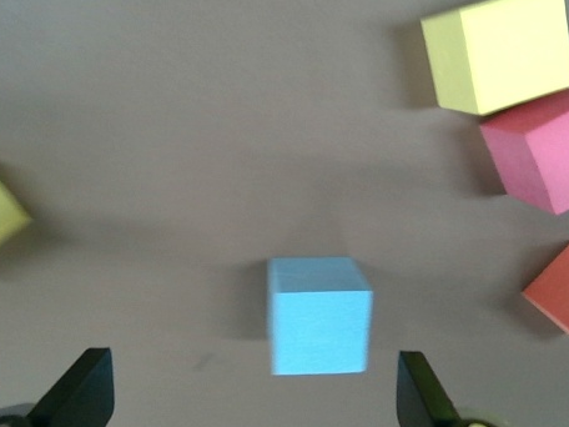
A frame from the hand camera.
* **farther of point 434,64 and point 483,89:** point 434,64
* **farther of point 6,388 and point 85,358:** point 6,388
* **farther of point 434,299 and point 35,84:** point 434,299
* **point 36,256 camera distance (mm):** 345
